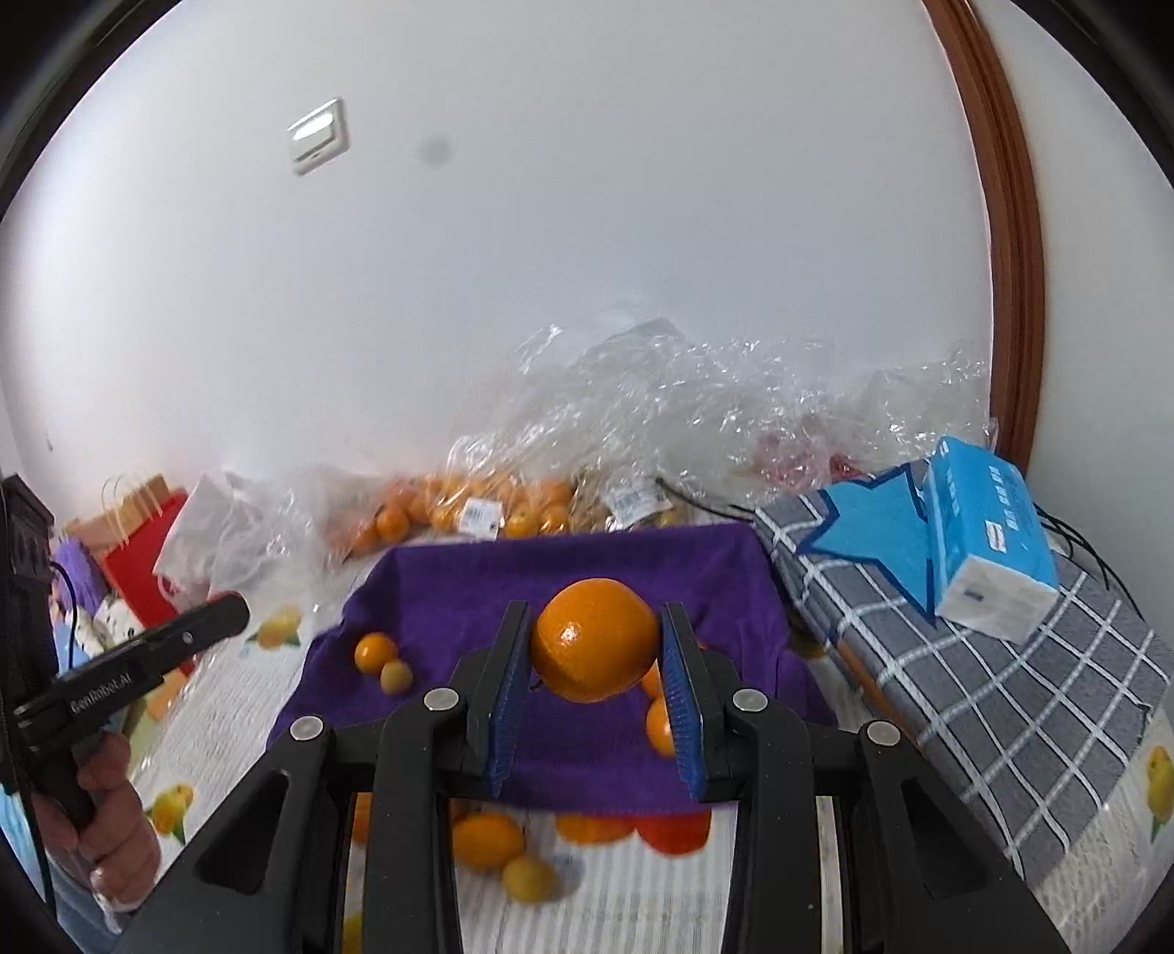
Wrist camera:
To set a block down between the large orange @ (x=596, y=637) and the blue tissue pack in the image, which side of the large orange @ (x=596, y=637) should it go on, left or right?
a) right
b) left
a) right
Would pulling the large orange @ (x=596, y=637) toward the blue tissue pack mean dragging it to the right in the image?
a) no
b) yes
b) yes
